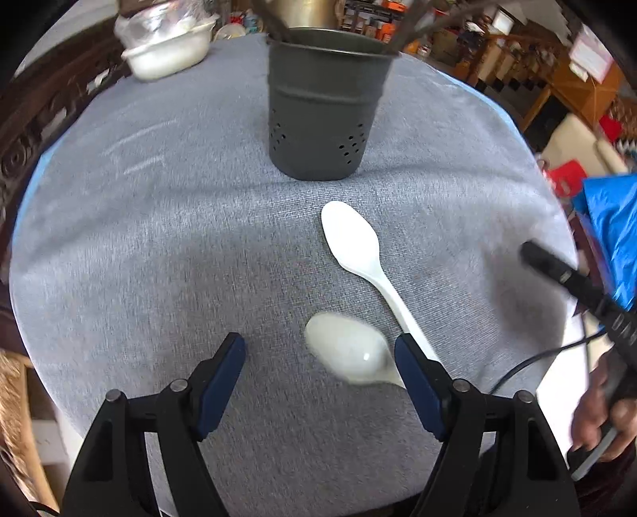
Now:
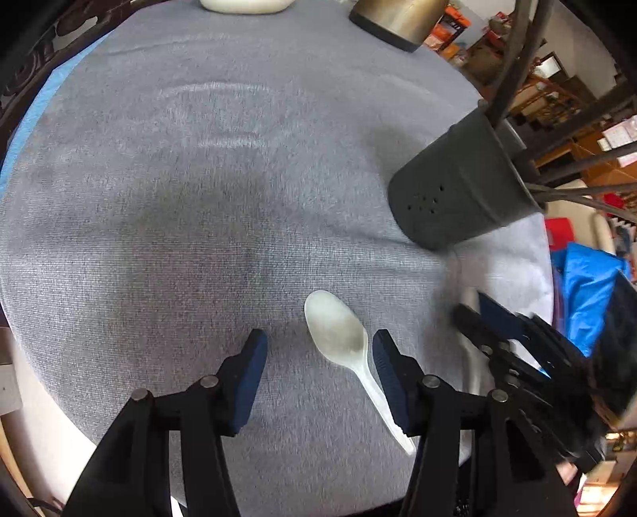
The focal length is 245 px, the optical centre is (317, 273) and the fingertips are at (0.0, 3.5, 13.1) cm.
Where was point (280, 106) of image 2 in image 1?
[182, 127]
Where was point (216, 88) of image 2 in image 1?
[140, 134]
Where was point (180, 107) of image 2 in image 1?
[116, 155]
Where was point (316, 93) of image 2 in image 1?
[215, 106]
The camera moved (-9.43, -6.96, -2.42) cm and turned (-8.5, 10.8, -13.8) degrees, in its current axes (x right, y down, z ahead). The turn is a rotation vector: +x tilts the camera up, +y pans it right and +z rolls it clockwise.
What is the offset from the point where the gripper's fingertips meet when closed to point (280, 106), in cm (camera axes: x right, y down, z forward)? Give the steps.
Match in image 1: (182, 127)
Lens distortion: too large to triangulate
Depth by eye ≈ 15.9 cm
Right of the camera ≈ -2.9 cm
Down from the camera ≈ -13.2 cm
From the fingertips = (right, down, depth) − fingertips = (-2.9, -13.2, 15.9) − (0.0, 3.5, 13.1) = (-2.9, -16.7, 2.8) cm
Would closing now pinch that exact spot? no
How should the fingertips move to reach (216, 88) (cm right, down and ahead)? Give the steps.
Match in image 1: (140, 134)
Lens distortion: too large to triangulate
Depth by eye ≈ 14.2 cm
Right of the camera ≈ -8.1 cm
Down from the camera ≈ -14.9 cm
From the fingertips = (right, down, depth) − fingertips = (-8.1, -14.9, 14.2) − (0.0, 3.5, 13.1) = (-8.1, -18.4, 1.1) cm
Would closing now pinch that exact spot? no
